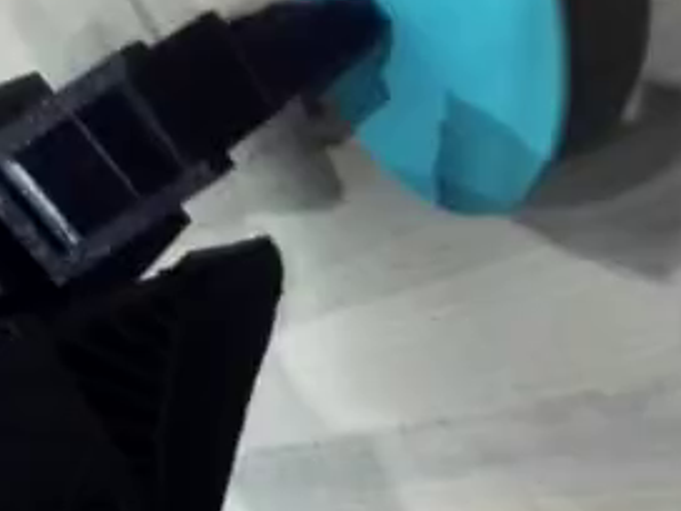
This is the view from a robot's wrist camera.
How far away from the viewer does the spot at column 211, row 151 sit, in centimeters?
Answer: 22.6 centimetres
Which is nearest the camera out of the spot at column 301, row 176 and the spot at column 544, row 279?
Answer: the spot at column 544, row 279
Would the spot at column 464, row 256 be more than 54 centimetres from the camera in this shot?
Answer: no
